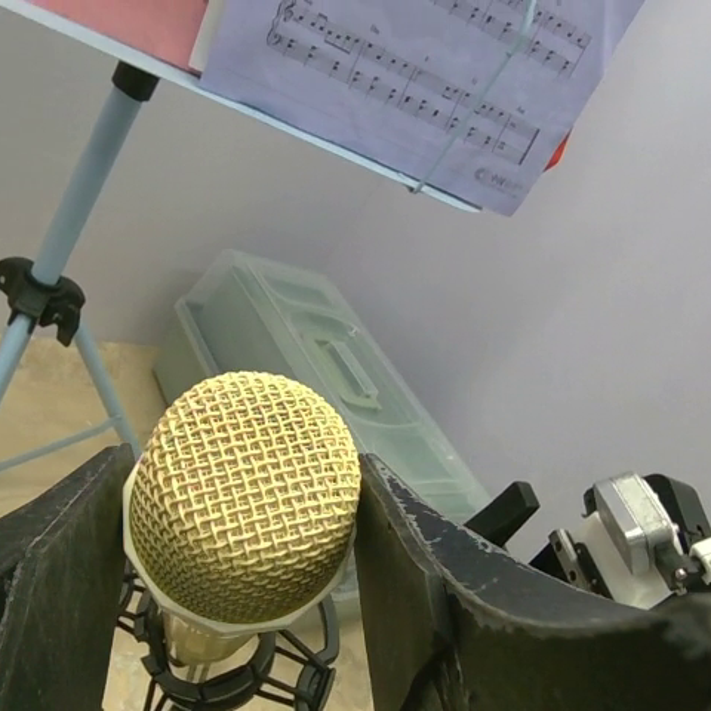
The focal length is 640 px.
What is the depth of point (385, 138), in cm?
34.9
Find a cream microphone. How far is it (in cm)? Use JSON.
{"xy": [243, 480], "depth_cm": 11.1}
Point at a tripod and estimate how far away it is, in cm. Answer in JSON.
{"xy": [43, 295], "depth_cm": 43.1}
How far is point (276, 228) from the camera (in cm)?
86.8
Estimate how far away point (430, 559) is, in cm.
8.4
